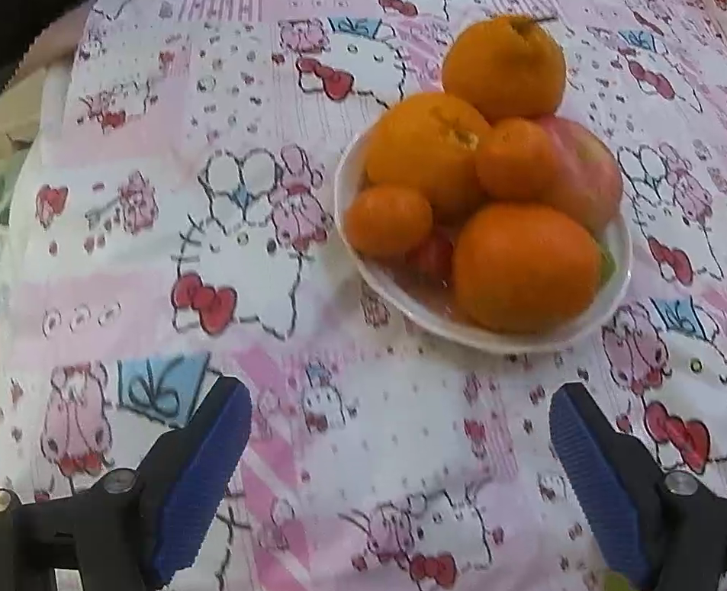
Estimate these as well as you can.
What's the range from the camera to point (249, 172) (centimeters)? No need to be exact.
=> ~30 centimeters
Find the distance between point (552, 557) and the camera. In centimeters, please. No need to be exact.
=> ~21 centimeters
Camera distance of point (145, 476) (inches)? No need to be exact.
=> ~3 inches
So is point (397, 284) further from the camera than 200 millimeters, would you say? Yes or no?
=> yes
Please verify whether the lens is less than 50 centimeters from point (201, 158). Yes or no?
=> yes
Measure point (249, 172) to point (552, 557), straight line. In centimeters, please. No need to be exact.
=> ~29 centimeters
